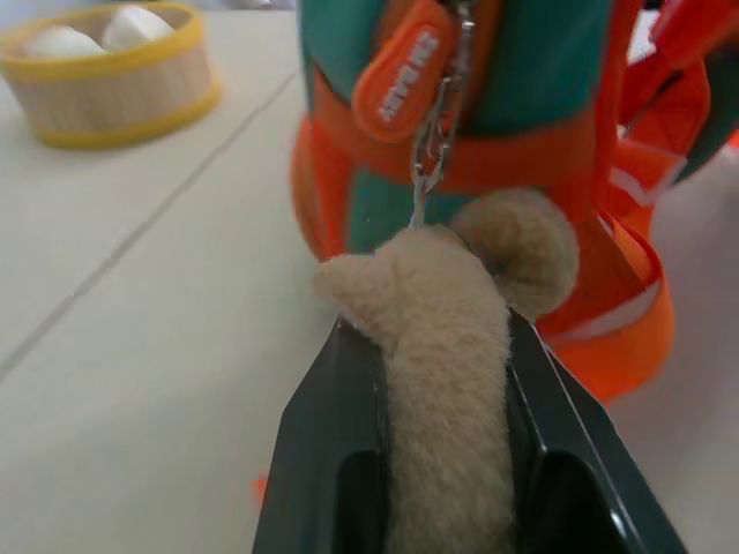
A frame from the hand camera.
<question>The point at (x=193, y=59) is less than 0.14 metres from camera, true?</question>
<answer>No</answer>
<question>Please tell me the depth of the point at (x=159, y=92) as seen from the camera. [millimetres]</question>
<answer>Approximately 336 millimetres</answer>
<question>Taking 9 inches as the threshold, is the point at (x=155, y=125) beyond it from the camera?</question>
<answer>Yes</answer>
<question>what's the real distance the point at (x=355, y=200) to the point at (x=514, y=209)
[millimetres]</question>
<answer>Approximately 47 millimetres</answer>
